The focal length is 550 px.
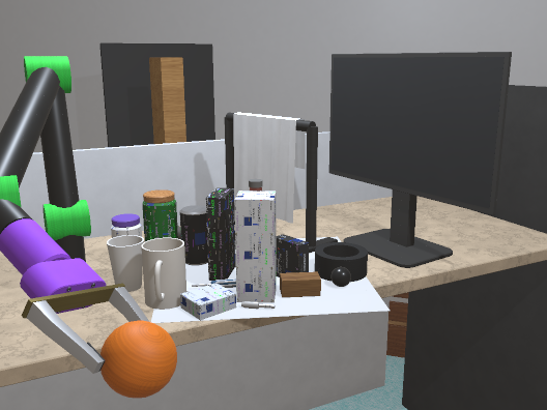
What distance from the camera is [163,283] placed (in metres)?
0.990

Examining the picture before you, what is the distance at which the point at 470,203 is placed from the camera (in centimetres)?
111.7

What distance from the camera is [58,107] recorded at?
0.998 m

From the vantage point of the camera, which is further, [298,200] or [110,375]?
[298,200]

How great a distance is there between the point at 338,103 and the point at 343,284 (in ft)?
1.735

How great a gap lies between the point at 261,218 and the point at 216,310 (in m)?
0.181

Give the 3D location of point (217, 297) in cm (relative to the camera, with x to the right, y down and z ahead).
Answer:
(-10.1, 16.5, 98.2)

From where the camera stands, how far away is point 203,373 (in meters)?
1.811

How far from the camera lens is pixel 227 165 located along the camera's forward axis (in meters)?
1.464

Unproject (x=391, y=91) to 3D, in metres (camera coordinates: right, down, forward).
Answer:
(0.267, -0.258, 1.251)

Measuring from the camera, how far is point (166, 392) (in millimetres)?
1766

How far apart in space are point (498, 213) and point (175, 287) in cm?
99.2

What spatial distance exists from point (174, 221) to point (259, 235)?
30.2 cm

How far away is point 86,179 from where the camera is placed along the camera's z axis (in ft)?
4.927

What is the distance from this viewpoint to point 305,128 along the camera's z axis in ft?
4.053

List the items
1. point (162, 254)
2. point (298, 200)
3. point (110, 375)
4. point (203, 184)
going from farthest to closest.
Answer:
1. point (298, 200)
2. point (203, 184)
3. point (162, 254)
4. point (110, 375)

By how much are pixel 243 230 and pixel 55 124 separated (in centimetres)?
39.1

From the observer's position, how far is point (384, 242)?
1.328 metres

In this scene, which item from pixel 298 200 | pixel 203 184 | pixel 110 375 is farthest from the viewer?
pixel 298 200

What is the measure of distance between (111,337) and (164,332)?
0.053 m

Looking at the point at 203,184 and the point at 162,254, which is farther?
the point at 203,184

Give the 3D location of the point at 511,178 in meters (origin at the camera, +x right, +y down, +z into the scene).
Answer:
(0.648, -0.072, 1.502)
